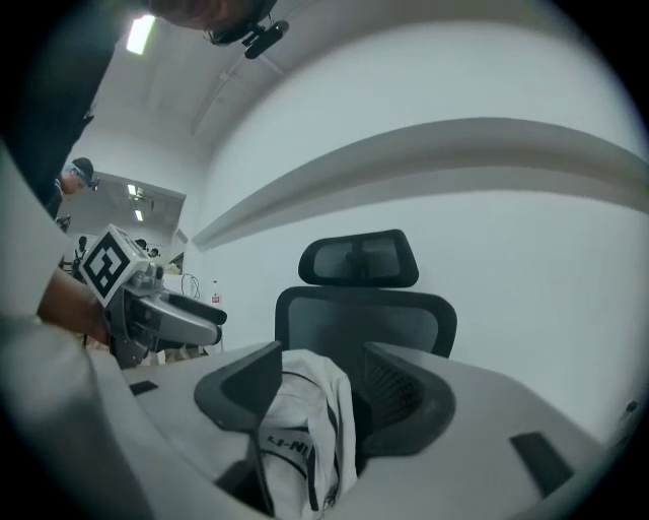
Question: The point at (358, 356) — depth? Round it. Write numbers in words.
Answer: Thirty-seven centimetres

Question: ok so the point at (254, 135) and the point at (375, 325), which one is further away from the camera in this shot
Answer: The point at (254, 135)

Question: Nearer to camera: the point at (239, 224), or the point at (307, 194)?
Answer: The point at (307, 194)

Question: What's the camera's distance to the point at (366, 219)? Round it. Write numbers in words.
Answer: Fifty-four centimetres

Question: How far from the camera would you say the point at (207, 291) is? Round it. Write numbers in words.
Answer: One hundred twenty-nine centimetres

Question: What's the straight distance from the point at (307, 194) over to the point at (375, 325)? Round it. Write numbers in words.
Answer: Sixty-five centimetres

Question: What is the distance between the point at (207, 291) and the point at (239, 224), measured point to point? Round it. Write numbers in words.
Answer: Seventy-nine centimetres

